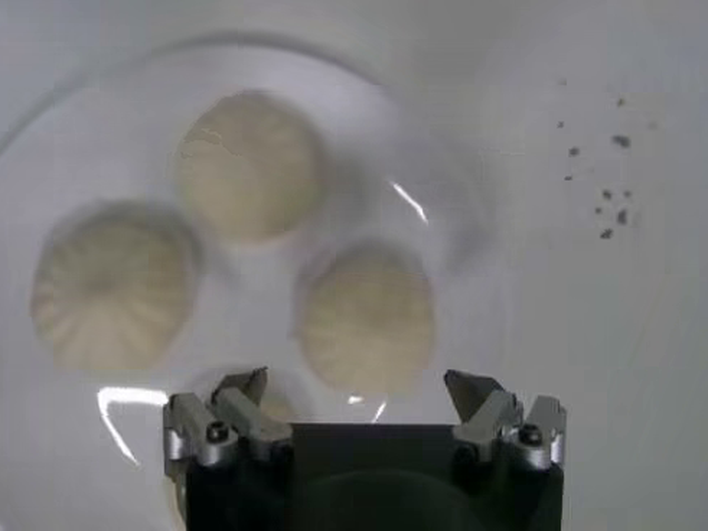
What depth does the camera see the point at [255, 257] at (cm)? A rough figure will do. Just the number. 29
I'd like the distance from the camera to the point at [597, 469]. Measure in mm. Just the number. 339
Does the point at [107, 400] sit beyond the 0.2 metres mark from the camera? Yes
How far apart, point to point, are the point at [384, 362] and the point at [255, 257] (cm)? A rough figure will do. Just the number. 11
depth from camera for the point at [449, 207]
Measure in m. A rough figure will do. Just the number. 0.30
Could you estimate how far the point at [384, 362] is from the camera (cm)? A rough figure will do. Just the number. 30
